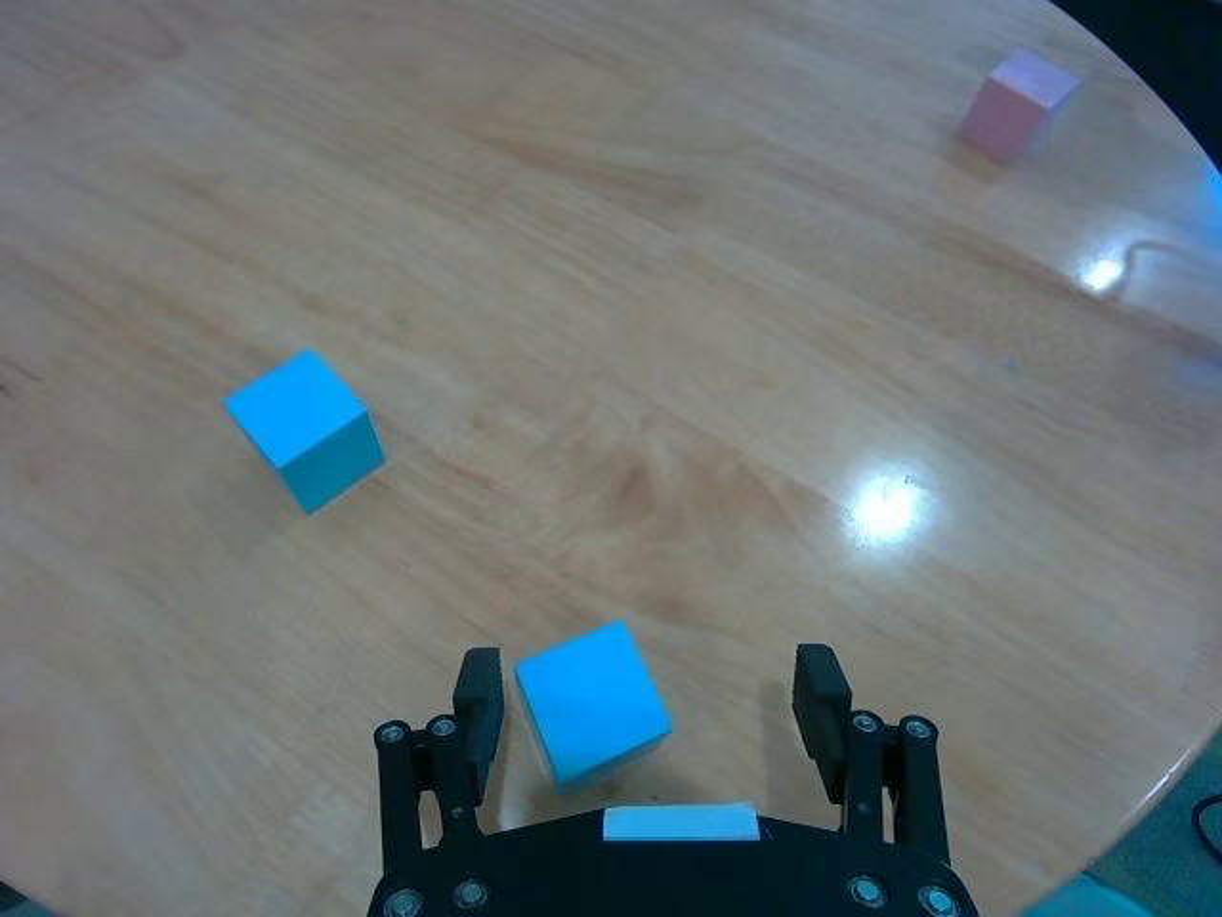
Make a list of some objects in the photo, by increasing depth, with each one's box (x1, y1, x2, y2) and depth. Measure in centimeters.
blue cube: [516, 623, 672, 787], 18.1 cm
blue cube: [225, 352, 384, 512], 21.4 cm
pink cube: [959, 50, 1081, 162], 31.6 cm

